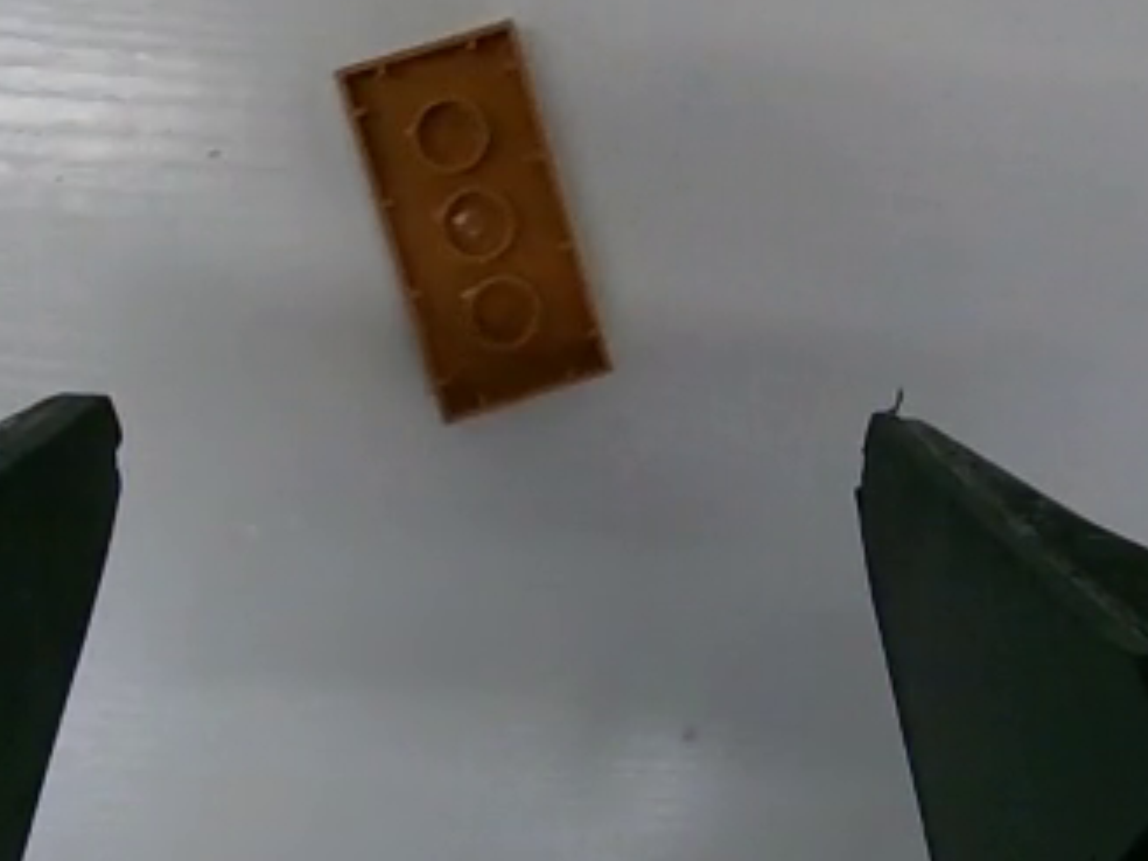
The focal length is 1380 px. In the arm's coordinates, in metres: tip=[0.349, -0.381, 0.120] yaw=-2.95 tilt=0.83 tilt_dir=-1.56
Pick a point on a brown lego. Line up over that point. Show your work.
Brown lego: pixel (446, 117)
Going straight down, the gripper lands at: (398, 339)
Gap right in the picture ≈ 0.008 m
Gap up in the picture ≈ 0.039 m
Picture right, in the arm's axes = (cos(yaw), sin(yaw)) = (cos(-2.95), sin(-2.95)) = (-0.982, -0.190)
Picture up, in the arm's axes = (-sin(yaw), cos(yaw)) = (0.190, -0.982)
Move = gap right * picture right + gap up * picture up = 0.008 * (-0.982, -0.190) + 0.039 * (0.190, -0.982) = (0.000, -0.040) m
New position = tip + move = (0.349, -0.381) + (0.000, -0.040) = (0.349, -0.421) m
Distance to move = sqrt(0.000^2 + (-0.040)^2) = 0.040 m
Lined up before the move (within 0.02 m)? 0.040 >= 0.02, so no
